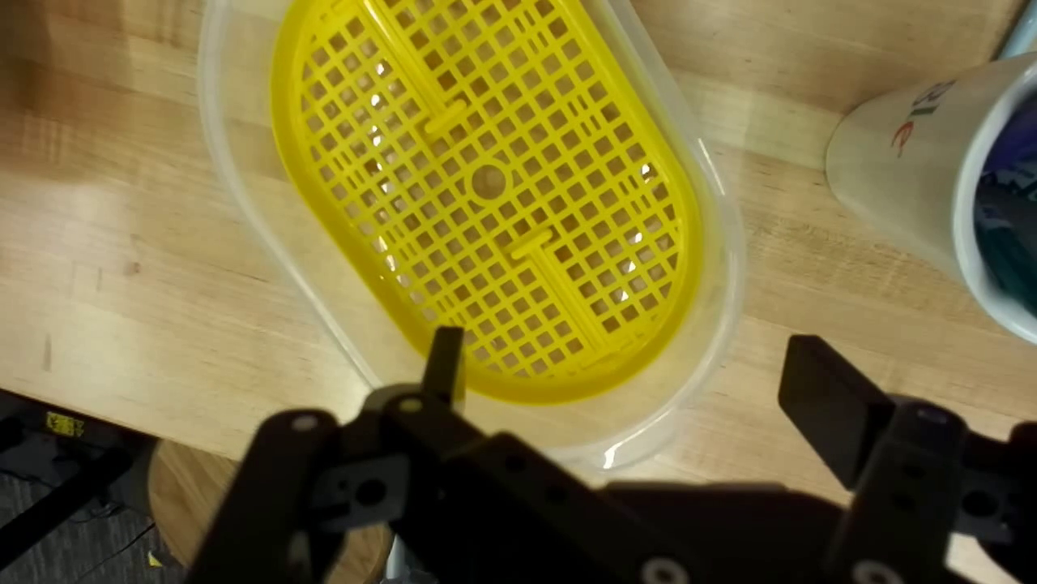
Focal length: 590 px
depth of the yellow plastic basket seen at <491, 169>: 290 millimeters
